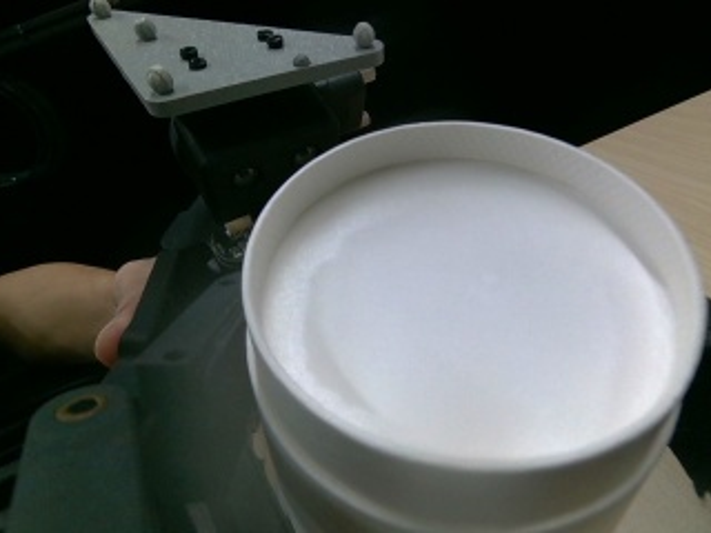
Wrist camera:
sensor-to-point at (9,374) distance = 36.5 cm
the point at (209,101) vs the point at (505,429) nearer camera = the point at (505,429)
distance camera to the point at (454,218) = 8.0 cm
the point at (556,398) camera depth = 6.2 cm
